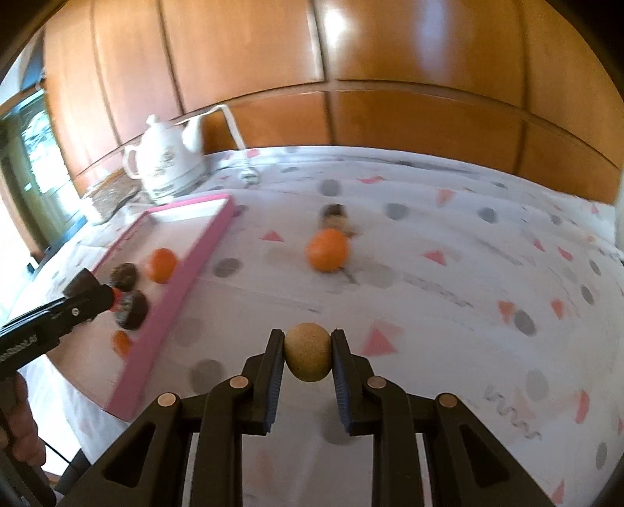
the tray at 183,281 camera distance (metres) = 0.210
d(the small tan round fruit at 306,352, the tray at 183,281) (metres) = 0.161
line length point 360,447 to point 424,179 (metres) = 0.373
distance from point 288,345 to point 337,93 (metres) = 0.445
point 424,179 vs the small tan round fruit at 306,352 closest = small tan round fruit at 306,352
